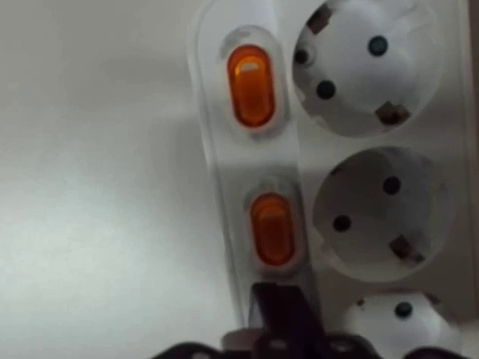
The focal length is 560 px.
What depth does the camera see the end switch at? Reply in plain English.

The end switch sits about 6.1 inches away.

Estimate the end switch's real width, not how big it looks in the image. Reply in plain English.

I'd say 0.5 inches.

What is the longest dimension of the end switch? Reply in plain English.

Approximately 0.9 inches.

